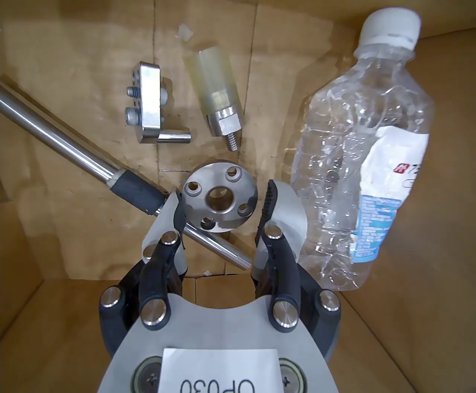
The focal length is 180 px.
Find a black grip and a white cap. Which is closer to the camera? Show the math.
Black grip: pixel (132, 188), depth ≈ 12.1 cm
White cap: pixel (395, 26), depth ≈ 7.8 cm
Compare the depths: 7.8 < 12.1
Answer: white cap
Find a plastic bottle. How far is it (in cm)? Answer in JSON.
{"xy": [362, 145], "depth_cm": 10.2}
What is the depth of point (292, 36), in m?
0.107
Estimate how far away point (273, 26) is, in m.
0.104
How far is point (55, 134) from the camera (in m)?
0.103
